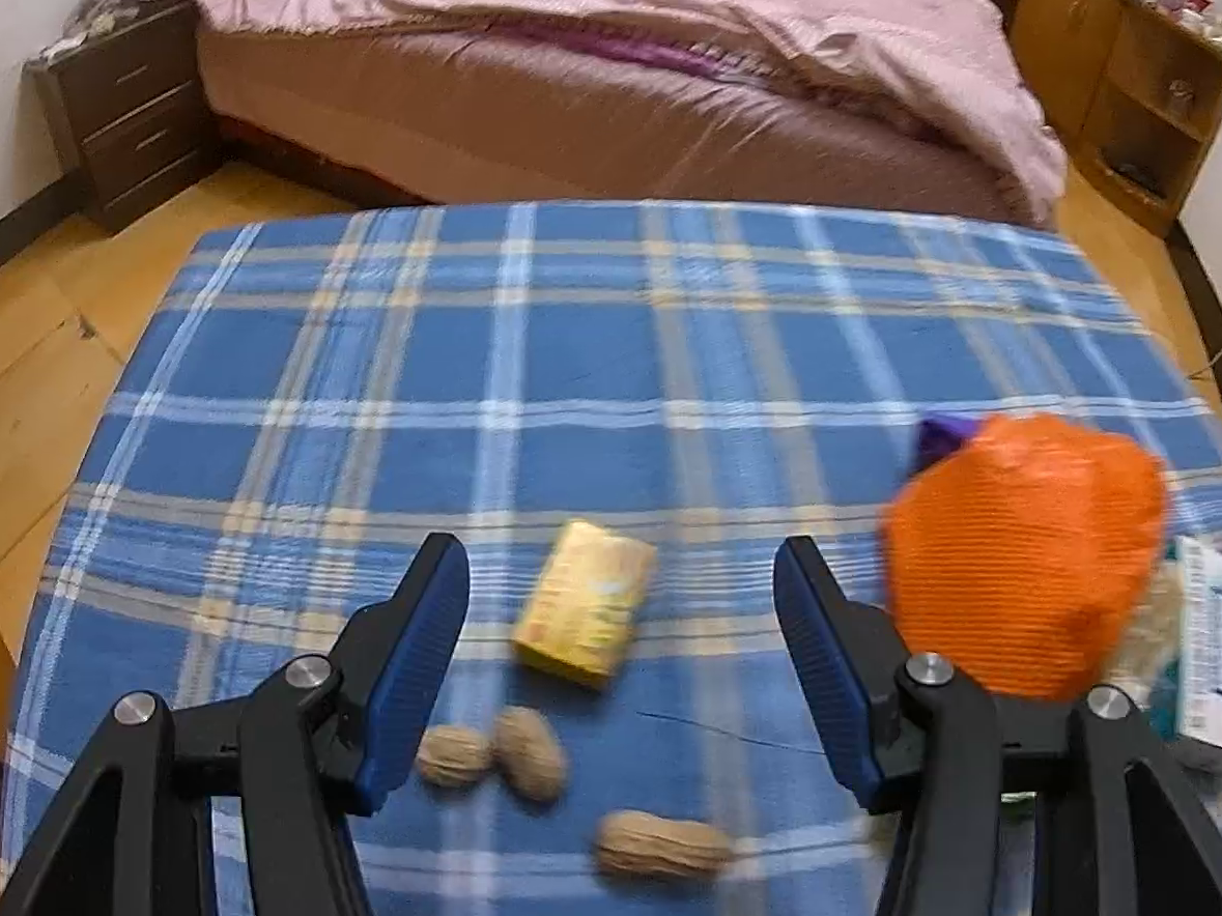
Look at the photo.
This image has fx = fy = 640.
From the image, the width of the yellow carton is estimated at 2.7 centimetres.
